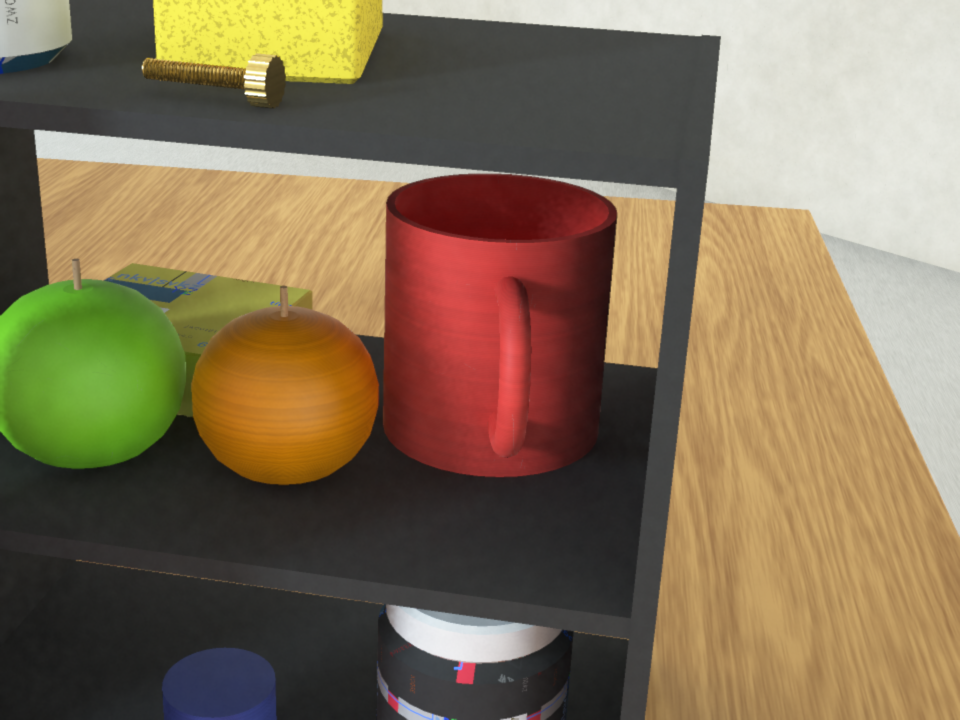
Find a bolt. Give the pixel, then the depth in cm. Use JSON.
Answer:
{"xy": [252, 78], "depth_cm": 35.3}

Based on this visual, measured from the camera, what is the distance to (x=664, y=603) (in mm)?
650

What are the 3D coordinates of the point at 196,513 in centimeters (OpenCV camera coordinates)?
(-9.3, 5.0, 42.9)

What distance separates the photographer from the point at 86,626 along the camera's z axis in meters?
0.600

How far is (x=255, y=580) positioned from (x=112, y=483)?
0.073 meters

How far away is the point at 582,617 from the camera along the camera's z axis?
38.9 centimetres

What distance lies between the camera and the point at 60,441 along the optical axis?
425 millimetres

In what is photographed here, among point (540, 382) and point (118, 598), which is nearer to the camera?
point (540, 382)

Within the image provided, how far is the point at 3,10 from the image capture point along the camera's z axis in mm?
375

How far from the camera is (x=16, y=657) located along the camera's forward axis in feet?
1.893

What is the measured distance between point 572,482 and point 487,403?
0.042 meters

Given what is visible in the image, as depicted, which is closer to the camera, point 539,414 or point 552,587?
point 552,587

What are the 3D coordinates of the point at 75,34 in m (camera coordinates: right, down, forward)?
(-0.138, -0.111, 0.447)

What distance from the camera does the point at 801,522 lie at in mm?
727

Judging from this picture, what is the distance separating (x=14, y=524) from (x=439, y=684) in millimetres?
149

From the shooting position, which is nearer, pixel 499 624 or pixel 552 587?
pixel 552 587

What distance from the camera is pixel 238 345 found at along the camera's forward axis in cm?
42.4

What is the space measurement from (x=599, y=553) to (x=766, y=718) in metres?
0.201
